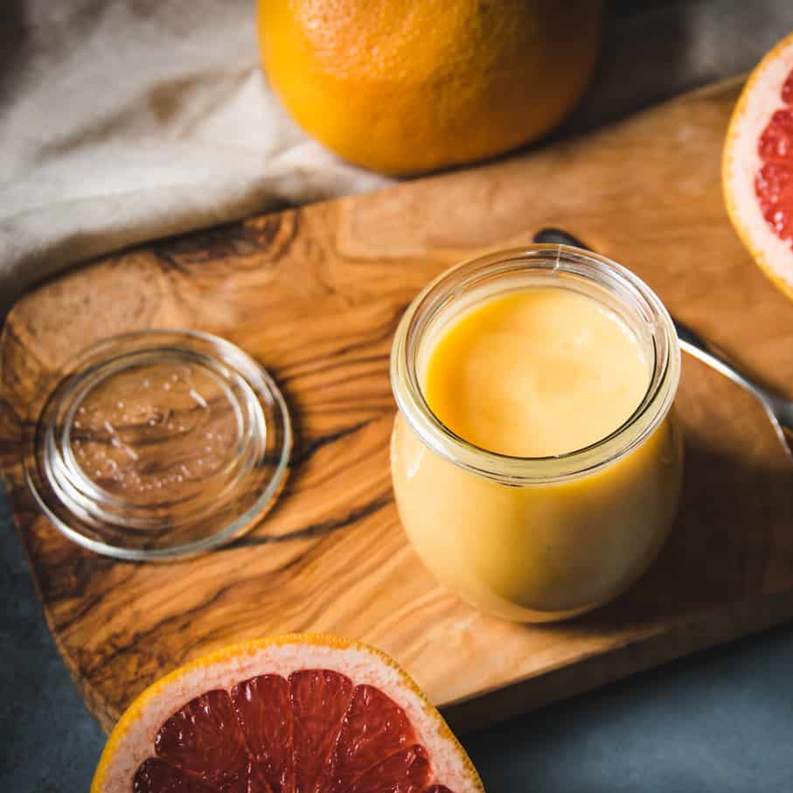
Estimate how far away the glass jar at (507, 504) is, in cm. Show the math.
Opposite edges: (535, 245), (535, 622)
True size ≈ 9.2 cm
Size in the image = 622 - 245 = 377 px
Focal length ≈ 1400 px
Depth = focal length · true size / size in the image = 1400 · 9.2 / 377 = 34.2 cm
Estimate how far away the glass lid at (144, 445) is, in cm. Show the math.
Opposite edges: (29, 445), (293, 445)
True size ≈ 7.8 cm
Size in the image = 293 - 29 = 264 px
Depth = focal length · true size / size in the image = 1400 · 7.8 / 264 = 41.4 cm
